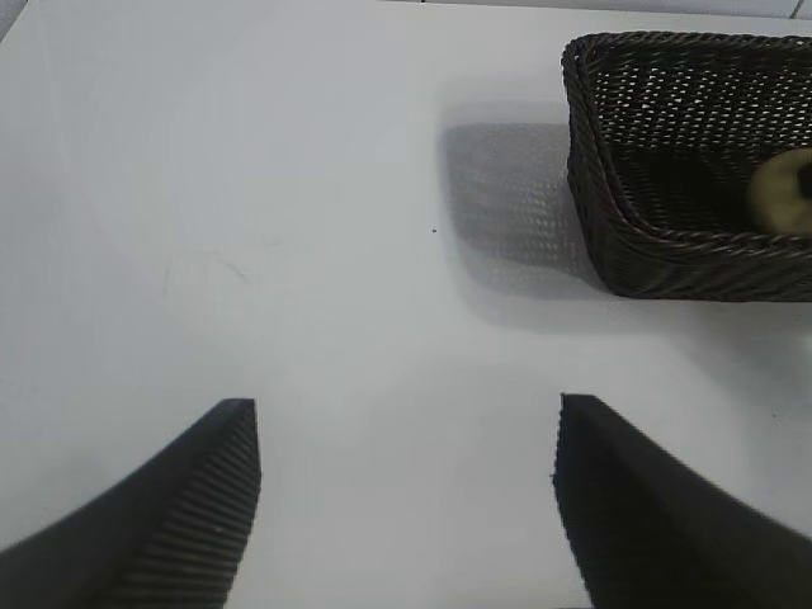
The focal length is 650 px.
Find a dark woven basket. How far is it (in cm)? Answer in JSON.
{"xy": [678, 114], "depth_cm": 50.1}
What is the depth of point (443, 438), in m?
0.38
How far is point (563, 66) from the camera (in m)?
0.45
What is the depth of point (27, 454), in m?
0.35
